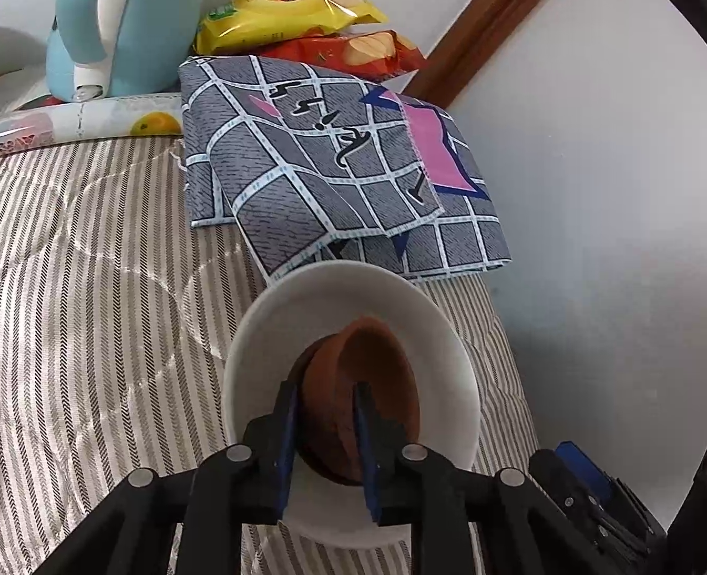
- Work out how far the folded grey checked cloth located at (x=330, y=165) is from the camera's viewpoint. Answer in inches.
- 8.0 in.
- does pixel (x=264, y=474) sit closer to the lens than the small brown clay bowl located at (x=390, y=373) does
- Yep.
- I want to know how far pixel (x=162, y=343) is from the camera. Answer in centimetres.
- 14.0 cm.
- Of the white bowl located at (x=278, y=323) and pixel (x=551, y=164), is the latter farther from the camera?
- Yep.
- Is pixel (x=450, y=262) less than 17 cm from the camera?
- Nope.
